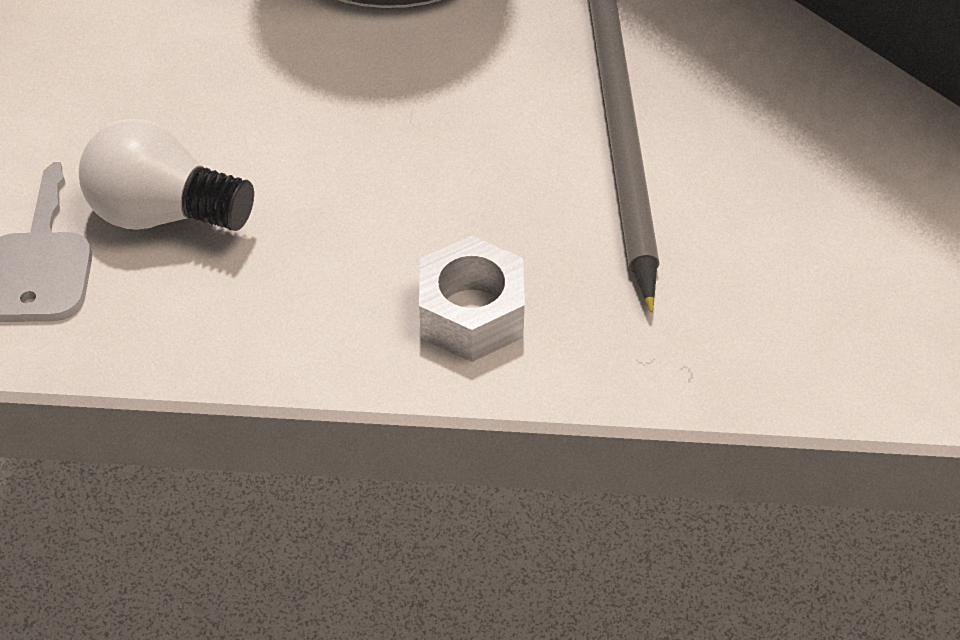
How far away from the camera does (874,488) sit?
365mm

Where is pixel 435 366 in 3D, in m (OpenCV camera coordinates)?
(-0.011, 0.011, 0.366)

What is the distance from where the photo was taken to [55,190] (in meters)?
0.398

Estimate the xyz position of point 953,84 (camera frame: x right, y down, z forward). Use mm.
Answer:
(133, -66, 417)

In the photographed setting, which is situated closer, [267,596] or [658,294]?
[658,294]

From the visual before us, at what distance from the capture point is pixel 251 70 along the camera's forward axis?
1.409ft

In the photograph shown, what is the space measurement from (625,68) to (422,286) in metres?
0.101

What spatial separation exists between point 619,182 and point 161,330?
12.6cm

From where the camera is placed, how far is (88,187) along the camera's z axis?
376mm

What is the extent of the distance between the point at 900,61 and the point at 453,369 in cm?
16.7

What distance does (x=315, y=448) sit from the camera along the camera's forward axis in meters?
0.369

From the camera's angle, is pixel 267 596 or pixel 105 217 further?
pixel 267 596

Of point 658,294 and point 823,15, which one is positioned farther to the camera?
point 823,15

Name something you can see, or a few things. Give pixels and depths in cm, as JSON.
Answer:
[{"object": "key", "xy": [44, 263], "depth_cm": 38.2}]

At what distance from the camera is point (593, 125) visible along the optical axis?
0.416 meters

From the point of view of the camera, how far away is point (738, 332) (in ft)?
1.220

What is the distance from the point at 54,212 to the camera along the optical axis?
0.394m

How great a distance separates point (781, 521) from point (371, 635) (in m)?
0.357
